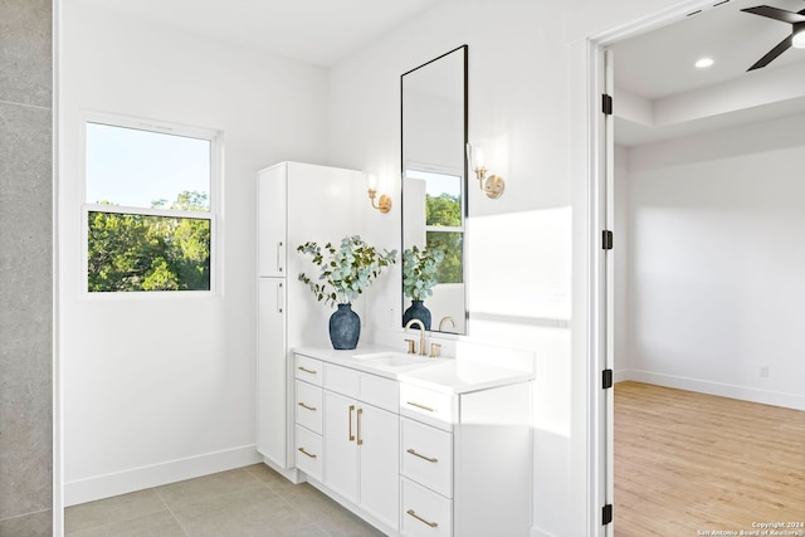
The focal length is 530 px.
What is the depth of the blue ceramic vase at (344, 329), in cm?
331.6
